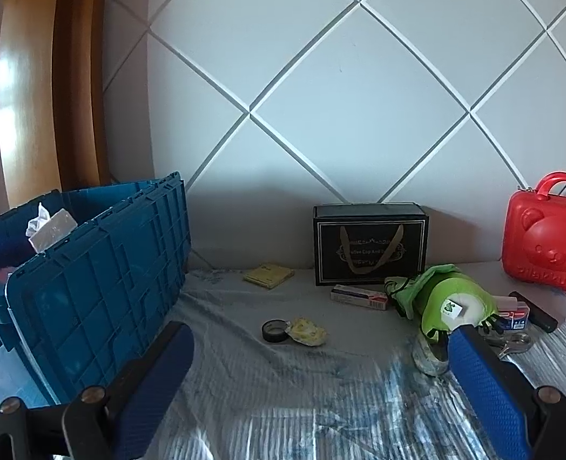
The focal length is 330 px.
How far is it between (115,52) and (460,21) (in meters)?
0.992

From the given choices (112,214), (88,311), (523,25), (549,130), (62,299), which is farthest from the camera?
(549,130)

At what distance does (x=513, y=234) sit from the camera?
69.6 cm

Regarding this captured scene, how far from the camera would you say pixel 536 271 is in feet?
2.181

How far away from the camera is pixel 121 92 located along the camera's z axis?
2.765 ft

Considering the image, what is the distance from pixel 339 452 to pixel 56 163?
0.955 m

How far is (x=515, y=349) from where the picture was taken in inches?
19.01

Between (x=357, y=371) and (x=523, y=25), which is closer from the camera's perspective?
(x=357, y=371)

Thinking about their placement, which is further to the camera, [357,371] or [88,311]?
[357,371]

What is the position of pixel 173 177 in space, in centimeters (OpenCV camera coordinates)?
(-25.3, -12.0, 73.1)

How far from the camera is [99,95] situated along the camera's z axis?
31.05 inches

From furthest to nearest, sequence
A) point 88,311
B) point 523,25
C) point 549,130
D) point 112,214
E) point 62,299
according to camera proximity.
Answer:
point 549,130
point 523,25
point 112,214
point 88,311
point 62,299

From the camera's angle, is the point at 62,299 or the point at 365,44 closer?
the point at 62,299

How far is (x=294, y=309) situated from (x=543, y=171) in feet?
2.777

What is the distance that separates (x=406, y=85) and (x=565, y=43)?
60.1 centimetres

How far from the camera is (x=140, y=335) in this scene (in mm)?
484

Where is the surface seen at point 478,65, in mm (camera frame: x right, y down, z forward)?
(520, -457, 711)

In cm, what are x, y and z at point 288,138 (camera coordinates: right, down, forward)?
(1.1, -23.9, 84.6)

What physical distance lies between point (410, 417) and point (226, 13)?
0.988 m

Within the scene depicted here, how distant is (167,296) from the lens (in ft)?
2.014

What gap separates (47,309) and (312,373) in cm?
42.6

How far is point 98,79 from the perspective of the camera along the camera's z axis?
0.771 meters

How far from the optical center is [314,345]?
604 mm
